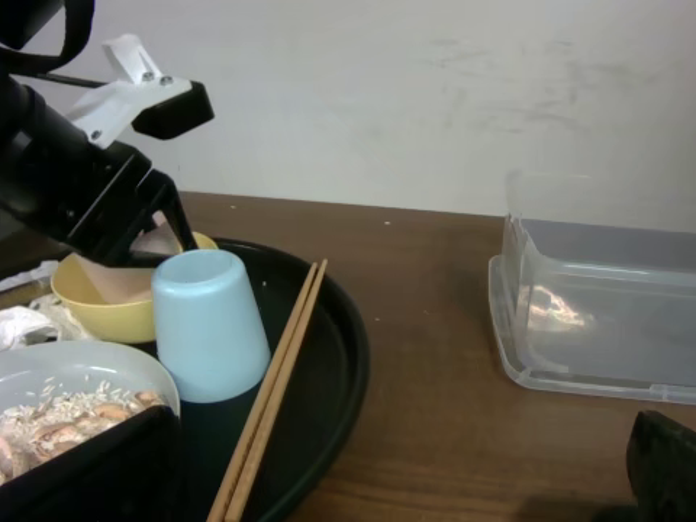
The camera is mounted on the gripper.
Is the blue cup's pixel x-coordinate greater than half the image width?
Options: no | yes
no
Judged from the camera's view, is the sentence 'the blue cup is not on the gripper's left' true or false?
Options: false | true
false
